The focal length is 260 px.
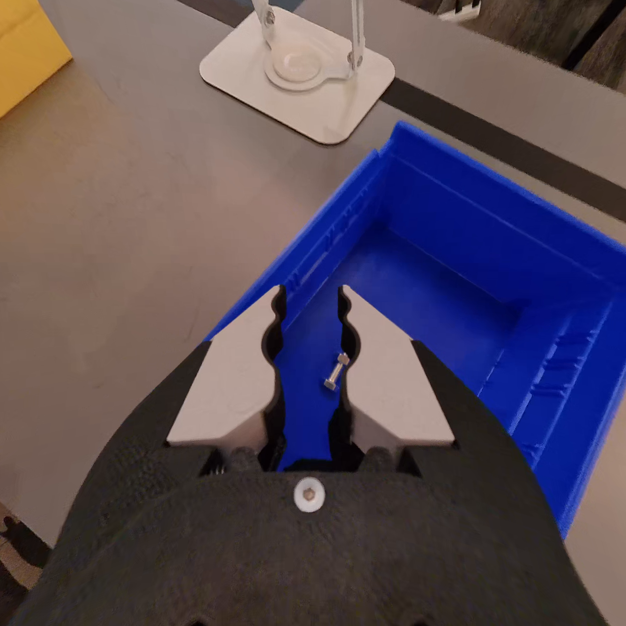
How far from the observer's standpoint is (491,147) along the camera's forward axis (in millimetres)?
325

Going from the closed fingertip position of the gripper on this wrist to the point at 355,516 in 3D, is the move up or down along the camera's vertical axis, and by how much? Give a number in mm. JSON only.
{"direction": "down", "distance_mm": 51}

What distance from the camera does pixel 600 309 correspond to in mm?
195

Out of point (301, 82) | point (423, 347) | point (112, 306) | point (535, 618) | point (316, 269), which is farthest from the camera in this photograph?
point (301, 82)

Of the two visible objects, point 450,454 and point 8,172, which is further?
point 8,172

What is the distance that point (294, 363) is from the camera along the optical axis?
0.837 ft

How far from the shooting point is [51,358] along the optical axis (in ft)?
0.837

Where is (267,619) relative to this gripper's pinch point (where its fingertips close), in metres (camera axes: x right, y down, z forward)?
(-0.007, 0.057, -0.116)

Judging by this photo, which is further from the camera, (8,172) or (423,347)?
(8,172)

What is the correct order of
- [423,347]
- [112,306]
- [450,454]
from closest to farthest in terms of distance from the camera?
[450,454], [423,347], [112,306]

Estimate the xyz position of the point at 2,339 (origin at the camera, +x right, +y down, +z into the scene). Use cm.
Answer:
(-30.6, 2.6, 25.9)

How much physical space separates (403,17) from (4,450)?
2.306ft

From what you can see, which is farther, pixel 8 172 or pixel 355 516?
pixel 8 172

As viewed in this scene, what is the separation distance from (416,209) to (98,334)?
0.335 metres

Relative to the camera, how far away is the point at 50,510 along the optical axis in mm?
222

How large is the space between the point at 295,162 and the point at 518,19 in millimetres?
2080

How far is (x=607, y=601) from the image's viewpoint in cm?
20.9

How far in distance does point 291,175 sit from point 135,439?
31.7 centimetres

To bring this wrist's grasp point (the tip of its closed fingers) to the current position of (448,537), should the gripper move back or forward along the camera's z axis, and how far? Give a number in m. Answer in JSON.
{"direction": "back", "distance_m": 0.108}

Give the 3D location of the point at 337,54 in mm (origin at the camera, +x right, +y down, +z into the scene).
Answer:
(33, -348, 355)

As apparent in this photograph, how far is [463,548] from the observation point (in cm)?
4.3

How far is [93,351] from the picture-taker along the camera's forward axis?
0.844ft

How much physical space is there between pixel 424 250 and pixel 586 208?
20.2cm

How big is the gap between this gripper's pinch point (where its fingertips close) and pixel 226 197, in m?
0.217

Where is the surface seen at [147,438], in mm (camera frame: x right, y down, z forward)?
(-39, 30, 62)

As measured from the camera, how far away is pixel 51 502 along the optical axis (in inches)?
8.80

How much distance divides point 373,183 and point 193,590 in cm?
24.9
